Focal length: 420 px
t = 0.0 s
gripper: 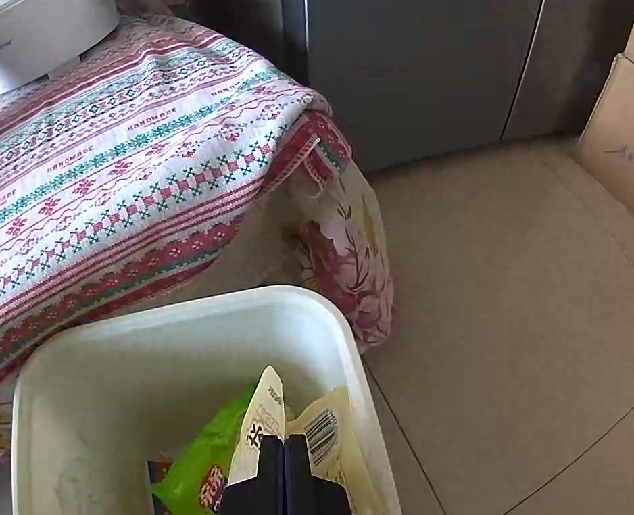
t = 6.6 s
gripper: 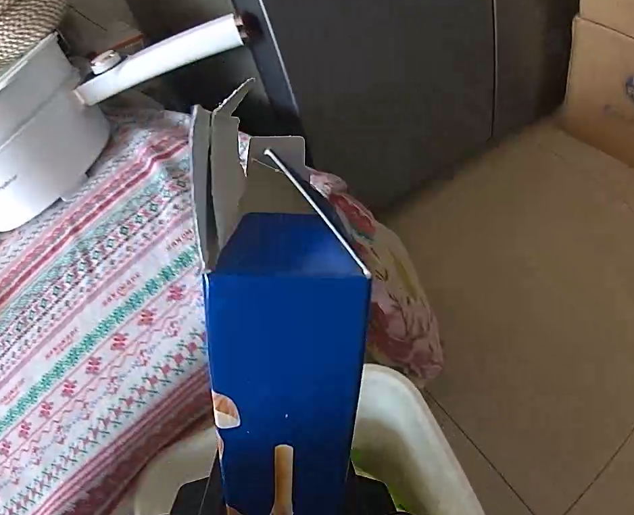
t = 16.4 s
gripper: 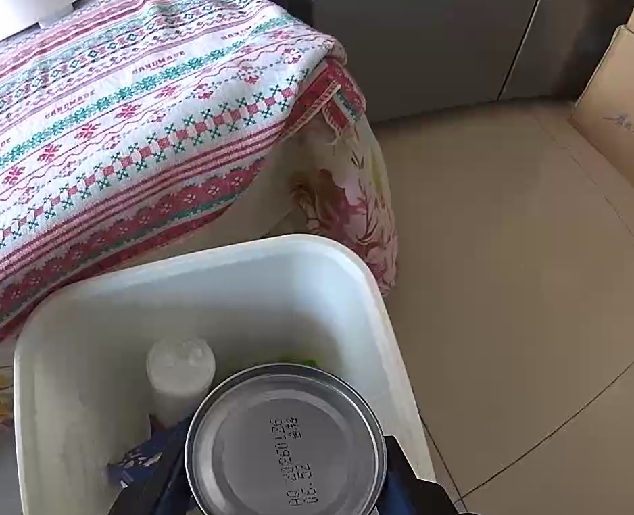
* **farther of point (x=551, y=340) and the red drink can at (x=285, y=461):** point (x=551, y=340)
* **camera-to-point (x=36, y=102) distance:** 25.6 centimeters
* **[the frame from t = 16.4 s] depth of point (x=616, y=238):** 63.7 centimeters
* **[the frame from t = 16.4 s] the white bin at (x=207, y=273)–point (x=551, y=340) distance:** 49.4 centimeters
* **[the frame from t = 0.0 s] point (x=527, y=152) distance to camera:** 79.9 centimeters
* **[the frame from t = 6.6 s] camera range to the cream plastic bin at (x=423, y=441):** 25.5 centimeters
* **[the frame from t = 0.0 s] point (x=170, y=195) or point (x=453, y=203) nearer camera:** point (x=170, y=195)
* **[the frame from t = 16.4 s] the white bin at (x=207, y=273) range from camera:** 24.5 centimeters
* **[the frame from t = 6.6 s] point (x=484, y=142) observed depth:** 76.1 centimeters
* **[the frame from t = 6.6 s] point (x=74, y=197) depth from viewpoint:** 44.1 centimeters
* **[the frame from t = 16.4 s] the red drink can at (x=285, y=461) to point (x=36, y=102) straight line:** 31.9 centimeters
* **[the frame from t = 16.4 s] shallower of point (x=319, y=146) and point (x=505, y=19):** point (x=319, y=146)
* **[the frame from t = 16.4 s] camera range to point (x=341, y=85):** 27.1 centimeters
